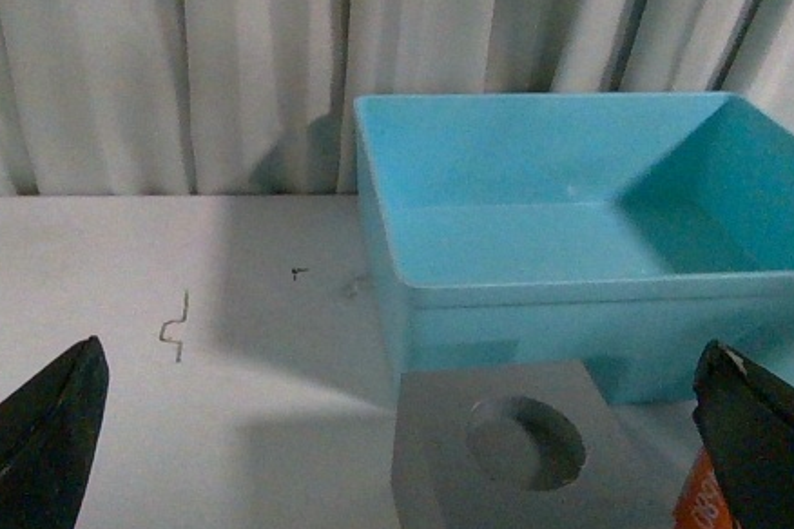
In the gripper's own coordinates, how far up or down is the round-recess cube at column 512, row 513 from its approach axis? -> 17.7 centimetres down
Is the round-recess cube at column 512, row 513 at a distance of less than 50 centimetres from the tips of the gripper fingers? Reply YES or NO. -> YES
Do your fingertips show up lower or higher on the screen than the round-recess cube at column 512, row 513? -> higher
